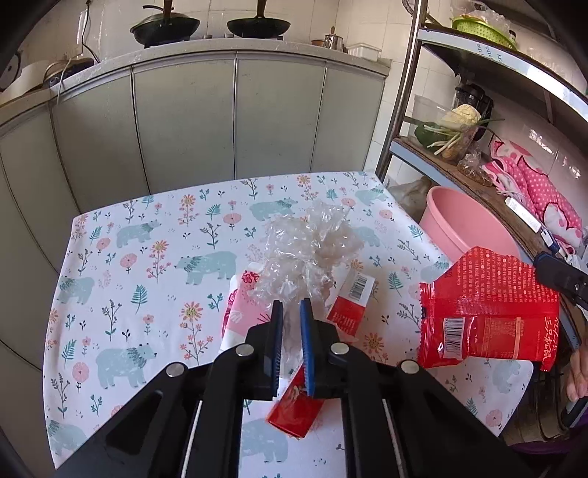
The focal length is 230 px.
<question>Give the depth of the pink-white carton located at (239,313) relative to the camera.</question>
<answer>15.2 centimeters</answer>
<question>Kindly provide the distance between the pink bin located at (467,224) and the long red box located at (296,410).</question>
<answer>49.5 centimeters</answer>
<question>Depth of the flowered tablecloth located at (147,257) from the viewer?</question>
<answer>21.7 centimeters</answer>
